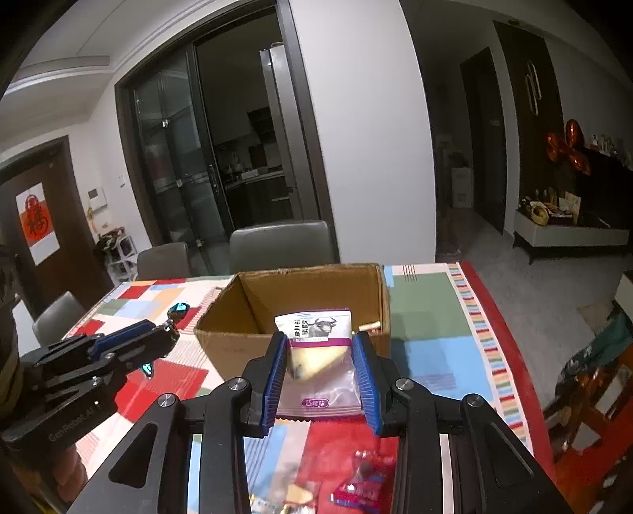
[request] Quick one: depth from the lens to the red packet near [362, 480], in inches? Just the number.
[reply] 7.5
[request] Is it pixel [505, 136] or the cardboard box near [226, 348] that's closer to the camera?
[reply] cardboard box near [226, 348]
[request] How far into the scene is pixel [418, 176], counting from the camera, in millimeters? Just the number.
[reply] 1158
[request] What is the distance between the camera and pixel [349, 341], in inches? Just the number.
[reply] 4.7
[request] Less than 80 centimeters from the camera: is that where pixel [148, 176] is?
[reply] No.
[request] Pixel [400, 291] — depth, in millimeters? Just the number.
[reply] 519
